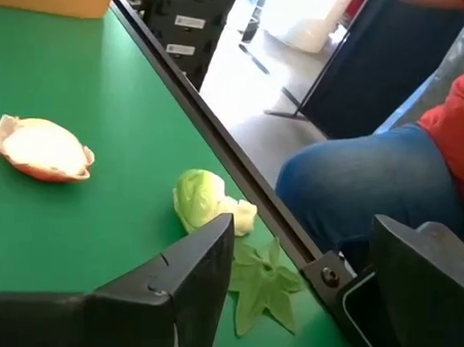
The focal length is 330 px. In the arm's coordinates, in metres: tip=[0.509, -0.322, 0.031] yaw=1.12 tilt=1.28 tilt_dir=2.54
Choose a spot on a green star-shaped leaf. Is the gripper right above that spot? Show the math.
Green star-shaped leaf: pixel (262, 280)
Spot straight below the gripper: (254, 277)
Error right in the image ~ 0.004 m
Error up in the image ~ 0.000 m
Image right, in the arm's axes = (cos(yaw), sin(yaw)) = (cos(1.12), sin(1.12)) = (0.436, 0.900)
Image up, in the arm's axes = (-sin(yaw), cos(yaw)) = (-0.900, 0.436)
Move = error right * image right + error up * image up = 0.004 * (0.436, 0.900) + 0.000 * (-0.900, 0.436) = (0.002, 0.004) m
Target = tip + move = (0.509, -0.322) + (0.002, 0.004) = (0.511, -0.318) m
Length of the move = sqrt(0.002**2 + 0.004**2) = 0.004 m
Lined up (within 0.02 m)? 0.004 < 0.02, so yes
